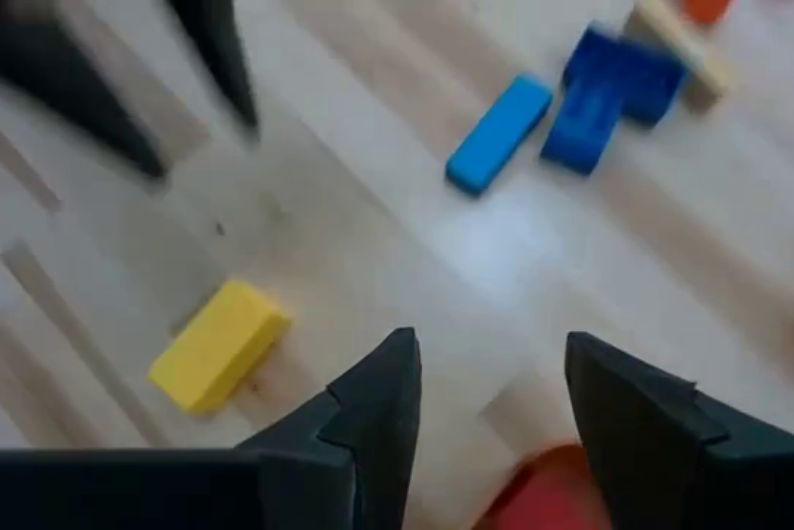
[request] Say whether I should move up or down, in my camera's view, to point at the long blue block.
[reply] It's up.
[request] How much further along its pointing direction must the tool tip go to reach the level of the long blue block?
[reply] About 7.3 inches, forward only.
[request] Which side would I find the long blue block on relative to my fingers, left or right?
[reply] Hmm, right.
